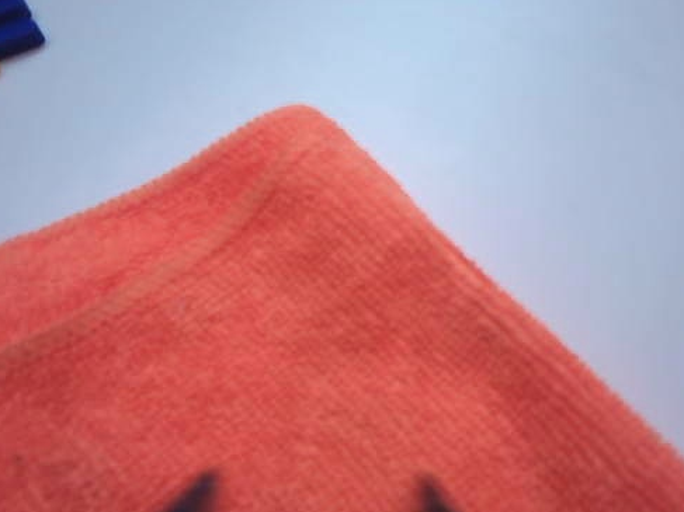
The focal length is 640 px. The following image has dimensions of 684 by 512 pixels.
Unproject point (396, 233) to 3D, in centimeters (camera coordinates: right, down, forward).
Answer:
(1.3, -0.5, 14.8)

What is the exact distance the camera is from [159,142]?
173 millimetres

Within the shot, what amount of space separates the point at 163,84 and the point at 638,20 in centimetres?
14.5

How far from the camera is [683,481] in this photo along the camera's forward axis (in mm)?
119

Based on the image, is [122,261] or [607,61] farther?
[607,61]

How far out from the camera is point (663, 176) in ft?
0.533

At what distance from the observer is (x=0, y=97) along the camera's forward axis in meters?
0.182

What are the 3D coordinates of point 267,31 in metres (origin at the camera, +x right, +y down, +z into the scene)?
(-0.023, -0.068, 0.194)

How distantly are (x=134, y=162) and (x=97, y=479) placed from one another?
0.081 m

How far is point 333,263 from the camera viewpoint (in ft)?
0.485

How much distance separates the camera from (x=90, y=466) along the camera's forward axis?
0.125m

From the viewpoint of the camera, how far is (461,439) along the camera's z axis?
0.128 meters

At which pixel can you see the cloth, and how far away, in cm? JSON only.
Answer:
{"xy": [308, 368], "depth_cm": 13.8}

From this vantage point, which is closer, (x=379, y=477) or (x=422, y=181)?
(x=379, y=477)

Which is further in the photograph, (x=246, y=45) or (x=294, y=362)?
(x=246, y=45)

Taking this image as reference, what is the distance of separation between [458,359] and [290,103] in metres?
0.088

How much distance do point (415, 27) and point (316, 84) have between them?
0.038 m

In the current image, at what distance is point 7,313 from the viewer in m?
0.144
